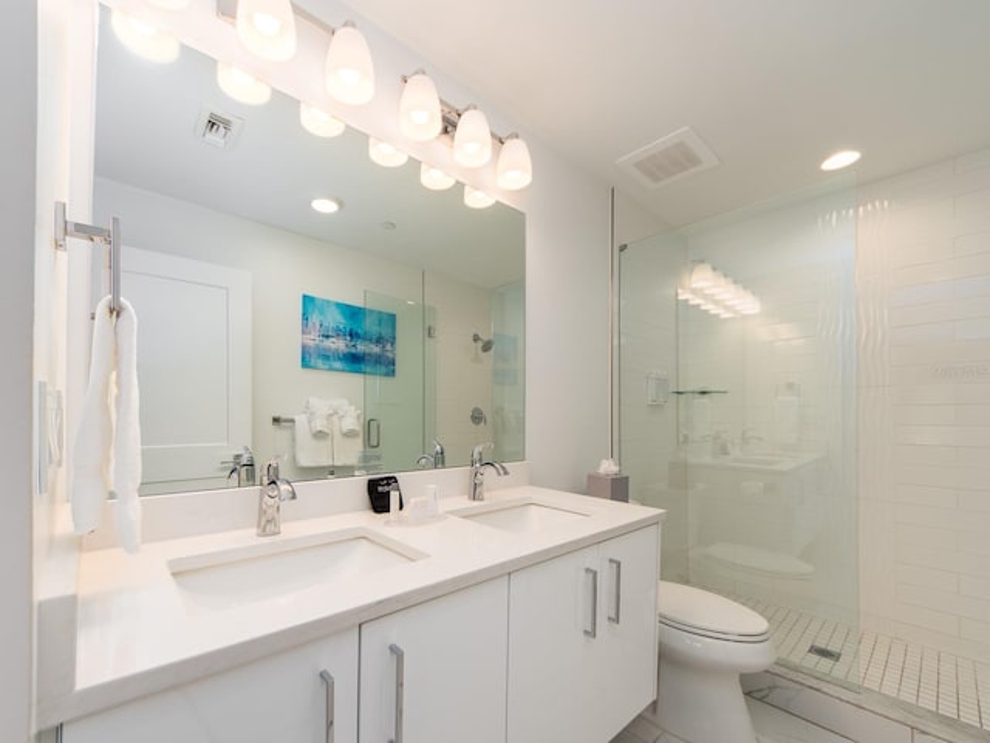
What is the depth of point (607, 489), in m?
1.867
